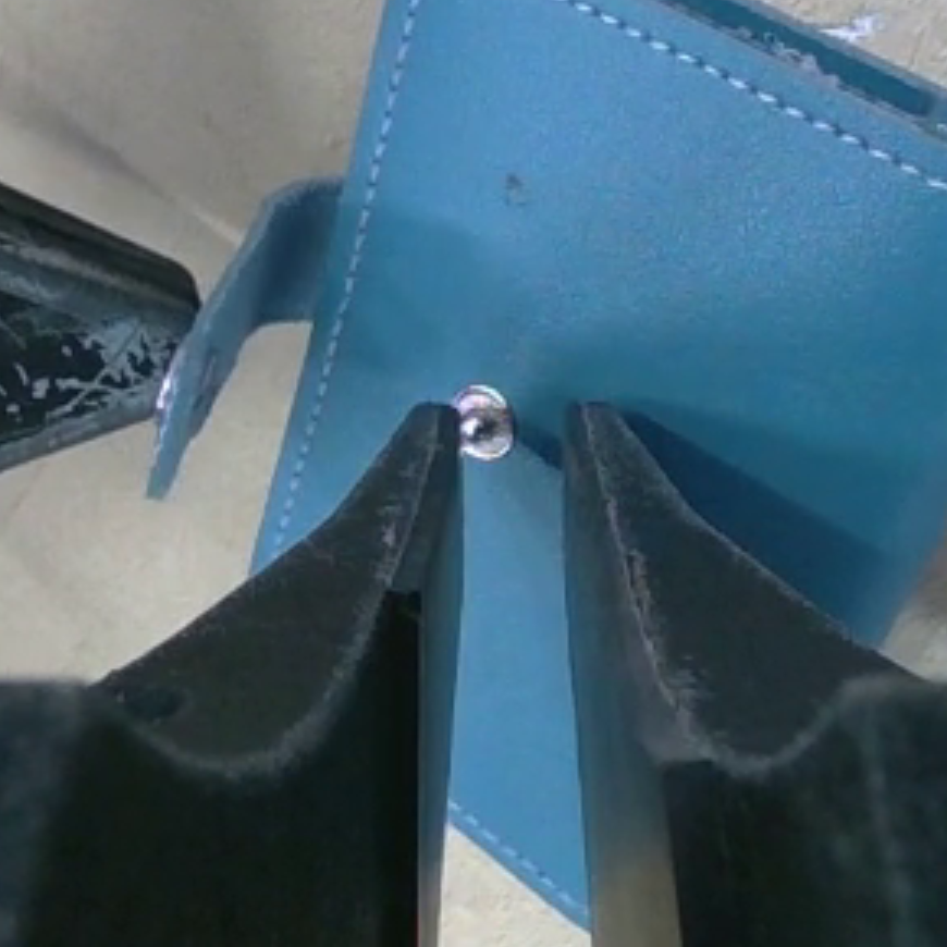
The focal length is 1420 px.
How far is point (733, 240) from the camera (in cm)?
13.7
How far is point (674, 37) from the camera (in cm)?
13.6
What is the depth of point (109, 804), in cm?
3.7
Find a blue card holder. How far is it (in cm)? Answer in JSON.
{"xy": [677, 220], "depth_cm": 14.0}
